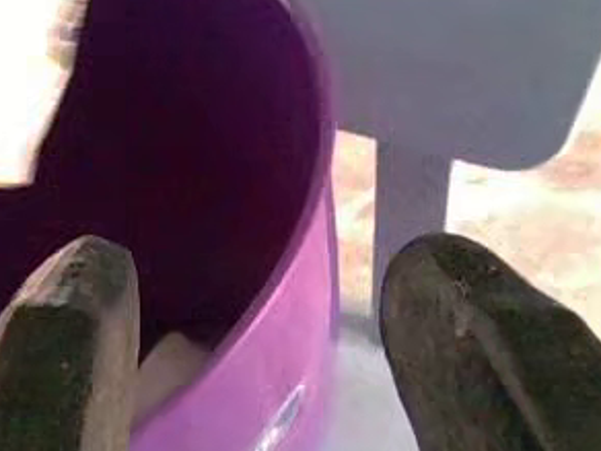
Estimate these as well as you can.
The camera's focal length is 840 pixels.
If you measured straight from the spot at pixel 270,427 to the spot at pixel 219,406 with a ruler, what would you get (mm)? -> about 63 mm
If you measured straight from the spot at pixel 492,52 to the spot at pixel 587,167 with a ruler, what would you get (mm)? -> about 660 mm
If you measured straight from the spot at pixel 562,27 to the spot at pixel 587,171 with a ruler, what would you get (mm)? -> about 672 mm
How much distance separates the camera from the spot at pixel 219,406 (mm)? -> about 252 mm
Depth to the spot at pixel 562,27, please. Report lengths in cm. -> about 36.4 cm
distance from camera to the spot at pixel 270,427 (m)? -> about 0.310 m
